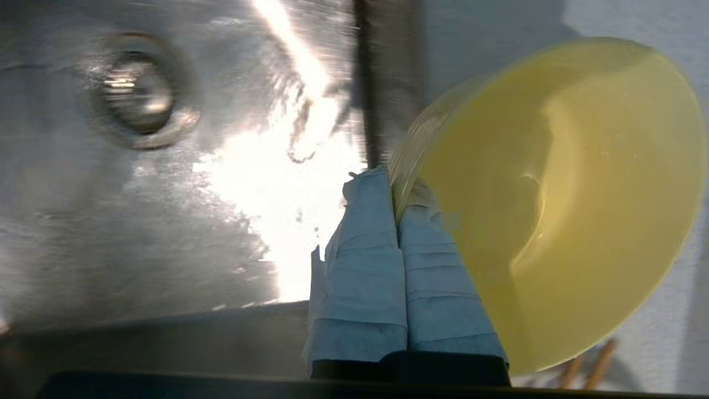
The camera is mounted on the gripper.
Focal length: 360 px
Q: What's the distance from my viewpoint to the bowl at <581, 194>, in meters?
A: 0.163m
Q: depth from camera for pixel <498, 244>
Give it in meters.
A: 0.173m
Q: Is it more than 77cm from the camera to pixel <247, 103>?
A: no
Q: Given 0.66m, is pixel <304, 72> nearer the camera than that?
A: yes
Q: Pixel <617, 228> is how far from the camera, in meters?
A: 0.156m
